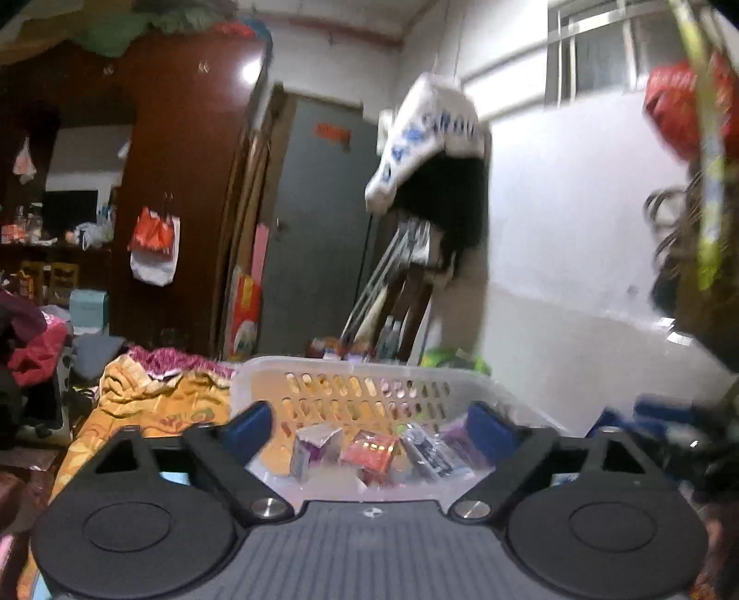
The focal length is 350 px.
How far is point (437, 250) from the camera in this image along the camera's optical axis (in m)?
1.293

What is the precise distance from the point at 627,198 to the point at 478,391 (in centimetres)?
73.1

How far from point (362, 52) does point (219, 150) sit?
1.636 m

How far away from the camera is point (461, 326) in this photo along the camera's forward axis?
135.4 centimetres

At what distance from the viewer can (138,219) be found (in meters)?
1.764

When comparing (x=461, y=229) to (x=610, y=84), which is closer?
(x=610, y=84)

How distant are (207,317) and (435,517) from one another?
230.6 cm

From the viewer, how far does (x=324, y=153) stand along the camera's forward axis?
231.9 centimetres

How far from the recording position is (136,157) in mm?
1648

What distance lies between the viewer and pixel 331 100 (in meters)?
2.359

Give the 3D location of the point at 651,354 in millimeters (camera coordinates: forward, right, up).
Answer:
(587, 646, -65)

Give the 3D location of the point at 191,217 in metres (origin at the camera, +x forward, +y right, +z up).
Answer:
(1.895, -1.126, 0.688)

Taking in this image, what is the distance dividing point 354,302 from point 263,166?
4.241 feet

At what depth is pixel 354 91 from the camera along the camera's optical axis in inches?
94.34

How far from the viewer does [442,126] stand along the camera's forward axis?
1.100m

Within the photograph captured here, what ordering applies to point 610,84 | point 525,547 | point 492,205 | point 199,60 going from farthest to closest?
point 199,60, point 492,205, point 610,84, point 525,547

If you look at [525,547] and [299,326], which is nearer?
[525,547]

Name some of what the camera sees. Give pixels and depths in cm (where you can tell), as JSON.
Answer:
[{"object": "white wall", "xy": [577, 231], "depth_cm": 83.1}, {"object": "barred window", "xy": [600, 51]}]
